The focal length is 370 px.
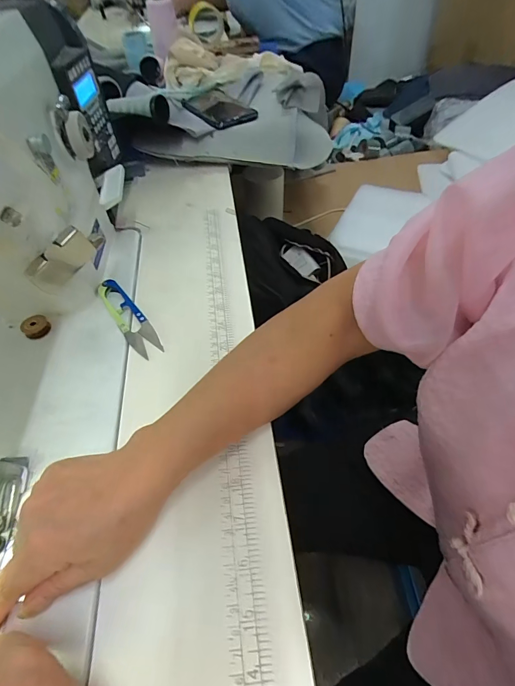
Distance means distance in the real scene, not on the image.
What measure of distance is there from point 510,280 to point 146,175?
20.83 inches

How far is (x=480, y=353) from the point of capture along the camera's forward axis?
0.214m

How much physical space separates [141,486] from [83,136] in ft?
1.055

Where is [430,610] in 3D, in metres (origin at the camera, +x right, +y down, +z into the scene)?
(0.159, 0.246, 0.338)

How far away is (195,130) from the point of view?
54.3 cm

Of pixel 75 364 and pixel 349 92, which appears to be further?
pixel 349 92

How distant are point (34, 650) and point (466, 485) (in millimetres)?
259

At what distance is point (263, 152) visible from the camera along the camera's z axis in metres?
0.581

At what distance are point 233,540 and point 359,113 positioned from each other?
4.611ft

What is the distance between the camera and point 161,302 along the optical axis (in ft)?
1.240

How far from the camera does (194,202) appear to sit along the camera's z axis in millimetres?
506

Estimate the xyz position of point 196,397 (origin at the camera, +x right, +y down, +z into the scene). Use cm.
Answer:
(-4.3, 3.9, 26.2)

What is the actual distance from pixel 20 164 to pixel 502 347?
1.147 feet

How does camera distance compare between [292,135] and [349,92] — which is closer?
[292,135]

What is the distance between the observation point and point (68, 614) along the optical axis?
219 millimetres

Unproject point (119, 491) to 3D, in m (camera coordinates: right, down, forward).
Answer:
(-0.081, 0.087, 0.216)

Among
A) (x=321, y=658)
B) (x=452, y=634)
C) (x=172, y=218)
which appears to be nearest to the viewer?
(x=452, y=634)

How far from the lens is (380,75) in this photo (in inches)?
57.94

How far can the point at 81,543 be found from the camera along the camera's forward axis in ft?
0.672

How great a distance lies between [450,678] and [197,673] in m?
0.254

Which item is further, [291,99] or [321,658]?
[321,658]

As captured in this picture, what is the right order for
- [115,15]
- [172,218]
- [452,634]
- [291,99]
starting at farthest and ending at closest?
1. [115,15]
2. [291,99]
3. [172,218]
4. [452,634]

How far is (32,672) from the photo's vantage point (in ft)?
0.542
